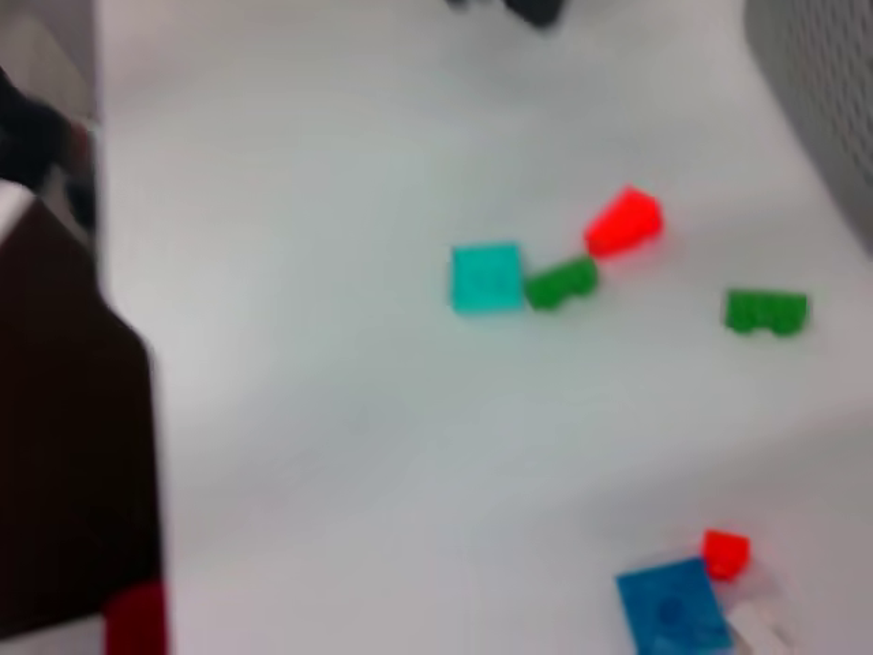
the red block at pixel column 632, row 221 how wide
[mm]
Roughly 22 mm.
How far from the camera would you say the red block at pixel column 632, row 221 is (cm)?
It's 37.0 cm away.
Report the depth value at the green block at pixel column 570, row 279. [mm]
Roughly 363 mm.
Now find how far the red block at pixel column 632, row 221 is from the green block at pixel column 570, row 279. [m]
Estimated: 0.039 m.
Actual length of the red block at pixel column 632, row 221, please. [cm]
Roughly 3.5 cm at its longest.
